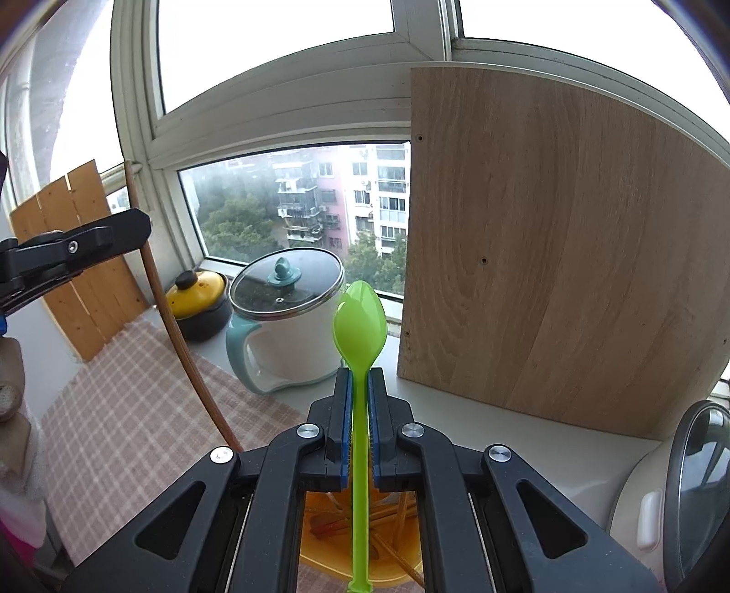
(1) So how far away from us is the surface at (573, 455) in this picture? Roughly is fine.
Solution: 26 cm
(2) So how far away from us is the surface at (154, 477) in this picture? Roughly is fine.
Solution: 28 cm
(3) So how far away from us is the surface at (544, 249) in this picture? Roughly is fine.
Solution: 24 cm
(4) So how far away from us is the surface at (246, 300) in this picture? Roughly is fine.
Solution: 35 cm
